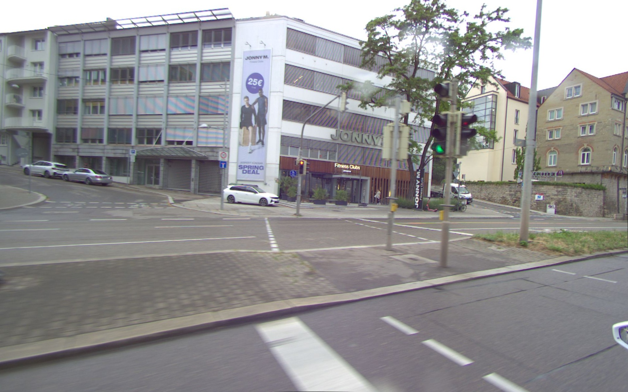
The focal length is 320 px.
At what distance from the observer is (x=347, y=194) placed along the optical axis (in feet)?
100

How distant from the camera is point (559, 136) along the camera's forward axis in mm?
48875

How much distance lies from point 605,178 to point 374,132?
3462cm

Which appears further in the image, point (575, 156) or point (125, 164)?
point (575, 156)

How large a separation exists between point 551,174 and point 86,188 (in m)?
49.9

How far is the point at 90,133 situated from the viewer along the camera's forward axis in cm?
3708

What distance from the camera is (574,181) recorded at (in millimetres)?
41222

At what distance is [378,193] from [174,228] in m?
23.9

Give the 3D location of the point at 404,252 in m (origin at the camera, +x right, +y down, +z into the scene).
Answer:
(2.17, 1.27, 7.92)

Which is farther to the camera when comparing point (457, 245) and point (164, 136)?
point (164, 136)

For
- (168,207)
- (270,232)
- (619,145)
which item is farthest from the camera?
(619,145)

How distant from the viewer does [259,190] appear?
25072 millimetres

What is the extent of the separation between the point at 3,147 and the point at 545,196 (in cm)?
6875

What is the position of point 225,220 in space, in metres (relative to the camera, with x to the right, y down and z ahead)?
(-4.24, 0.97, 14.98)

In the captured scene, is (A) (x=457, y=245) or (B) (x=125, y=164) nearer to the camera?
(A) (x=457, y=245)

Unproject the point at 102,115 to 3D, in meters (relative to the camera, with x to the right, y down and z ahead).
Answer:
(-23.89, -8.85, 35.95)

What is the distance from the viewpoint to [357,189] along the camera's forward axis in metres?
28.7

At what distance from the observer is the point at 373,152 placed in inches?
1414

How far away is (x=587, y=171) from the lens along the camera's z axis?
148ft

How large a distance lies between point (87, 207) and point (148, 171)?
21.7 meters

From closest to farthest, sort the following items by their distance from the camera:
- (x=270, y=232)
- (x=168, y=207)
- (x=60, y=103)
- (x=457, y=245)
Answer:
(x=457, y=245)
(x=270, y=232)
(x=168, y=207)
(x=60, y=103)

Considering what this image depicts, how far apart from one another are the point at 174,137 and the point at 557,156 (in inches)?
2123

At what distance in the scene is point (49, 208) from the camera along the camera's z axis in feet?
54.2
